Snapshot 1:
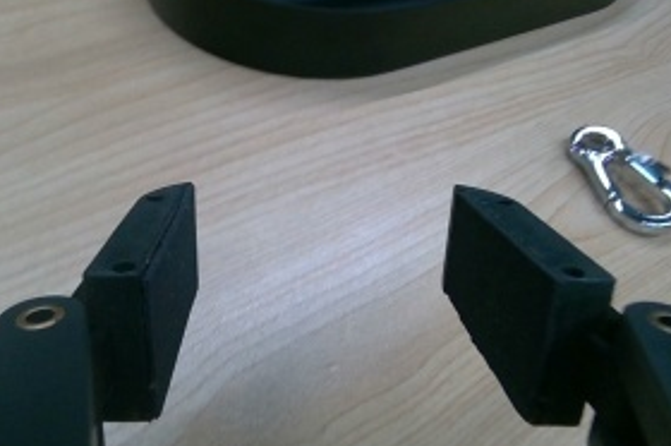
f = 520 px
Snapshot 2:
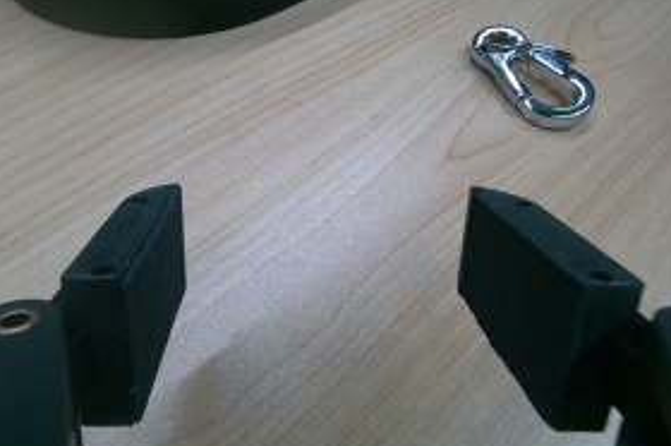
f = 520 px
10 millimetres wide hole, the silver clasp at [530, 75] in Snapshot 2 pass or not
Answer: no
